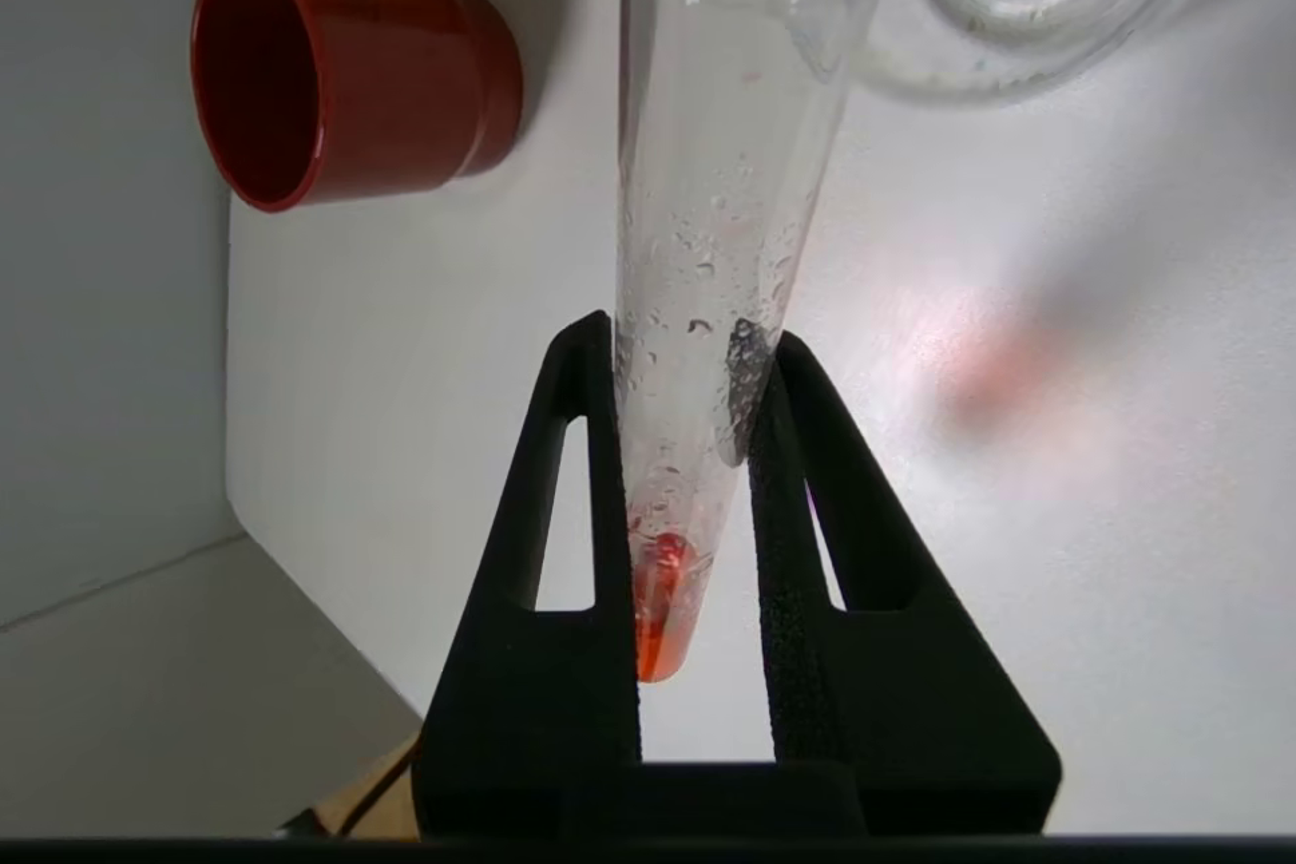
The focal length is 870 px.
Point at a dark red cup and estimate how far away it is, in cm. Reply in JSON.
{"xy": [355, 59], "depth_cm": 25.8}
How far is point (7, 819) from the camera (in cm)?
59.0
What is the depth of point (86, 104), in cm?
41.2
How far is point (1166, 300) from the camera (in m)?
0.204
